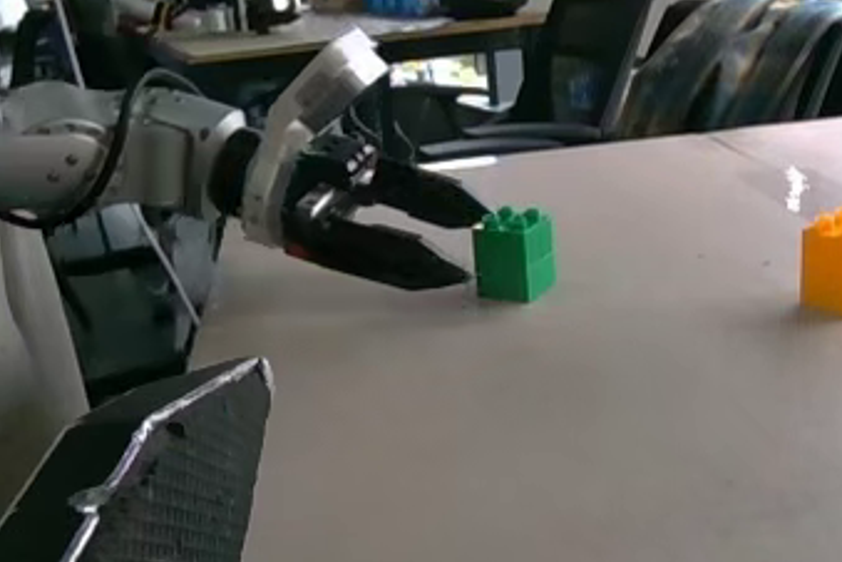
Width of the green cube greater than 0.02 m? (yes/no)
=> yes
What distance is the green cube from the camera at?
=> Maybe 0.478 m.
